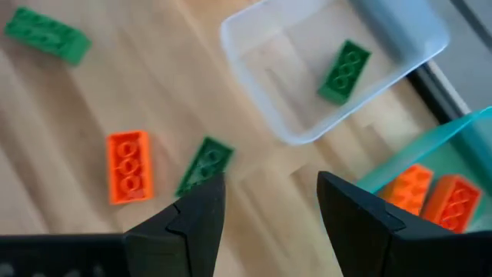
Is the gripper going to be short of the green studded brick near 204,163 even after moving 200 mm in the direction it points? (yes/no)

No.

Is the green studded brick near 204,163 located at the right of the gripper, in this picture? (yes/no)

No.

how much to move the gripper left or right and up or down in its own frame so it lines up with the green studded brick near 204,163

Left 54 mm / down 49 mm.

